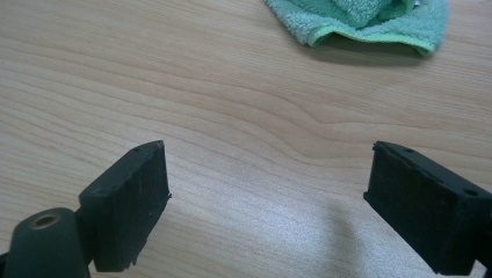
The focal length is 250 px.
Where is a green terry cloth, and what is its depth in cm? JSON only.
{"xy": [405, 21], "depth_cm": 16.3}
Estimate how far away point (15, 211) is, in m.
0.125
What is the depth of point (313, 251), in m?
0.108
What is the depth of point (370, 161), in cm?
13.1
